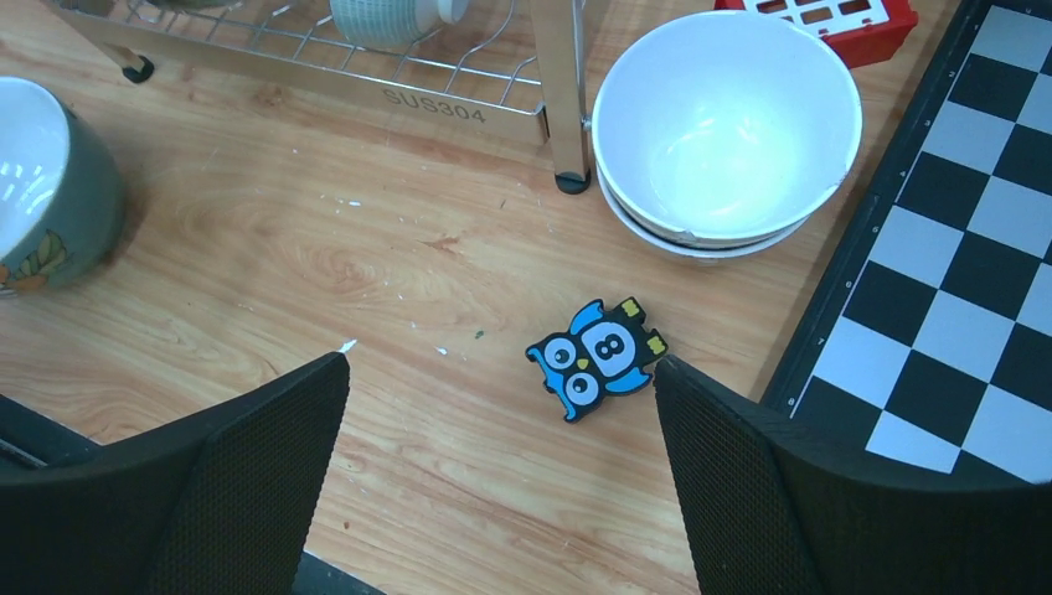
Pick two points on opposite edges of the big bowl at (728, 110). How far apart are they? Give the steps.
Actual span ≈ 11.6 cm
Edge pixels: (592, 127), (861, 127)
Apparent span = 861 − 592 = 269 px
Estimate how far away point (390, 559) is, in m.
0.300
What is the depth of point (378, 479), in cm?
31.4
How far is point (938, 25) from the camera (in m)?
0.333
